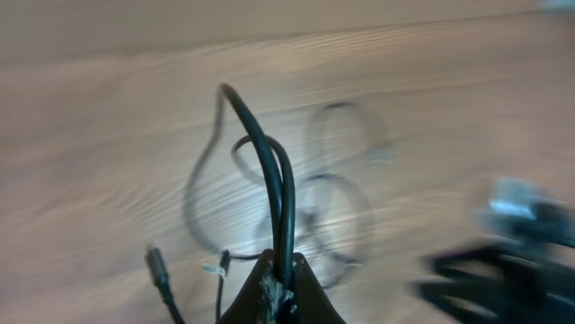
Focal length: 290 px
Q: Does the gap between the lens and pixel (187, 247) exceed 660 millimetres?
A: No.
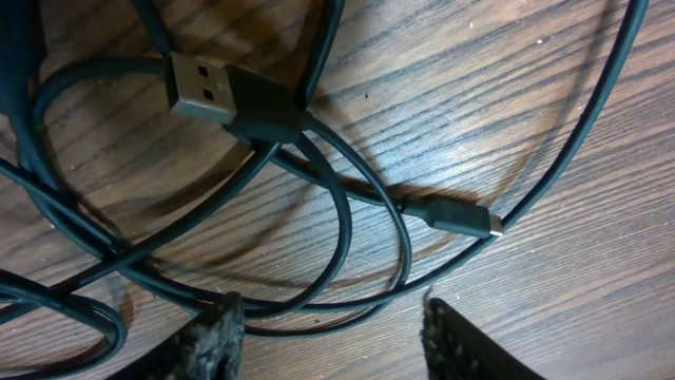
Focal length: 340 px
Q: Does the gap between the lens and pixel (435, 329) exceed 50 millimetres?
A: Yes.
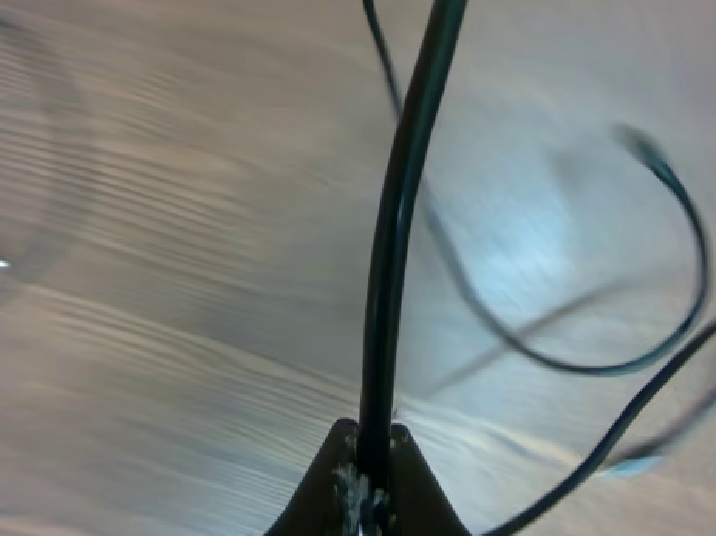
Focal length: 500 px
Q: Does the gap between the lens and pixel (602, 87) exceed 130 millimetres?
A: Yes.
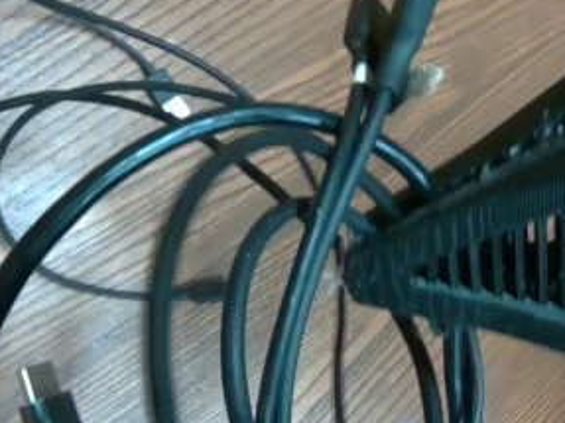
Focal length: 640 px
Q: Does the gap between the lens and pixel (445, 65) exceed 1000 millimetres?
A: No.
